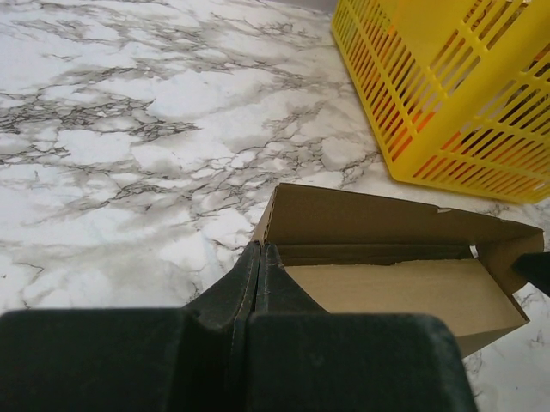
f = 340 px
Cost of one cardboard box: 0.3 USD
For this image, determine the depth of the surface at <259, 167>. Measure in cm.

Its depth is about 34.4 cm.

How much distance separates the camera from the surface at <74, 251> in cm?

The depth is 23.2 cm.

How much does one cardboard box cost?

0.3 USD

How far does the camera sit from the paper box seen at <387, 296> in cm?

About 19.8 cm from the camera.

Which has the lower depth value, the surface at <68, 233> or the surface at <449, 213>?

The surface at <449, 213> is closer to the camera.

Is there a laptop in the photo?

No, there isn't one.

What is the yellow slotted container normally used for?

Holding or carrying things

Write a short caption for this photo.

A dark gripper reaches toward an open brown cardboard box on a marble-patterned surface, near a yellow basket.

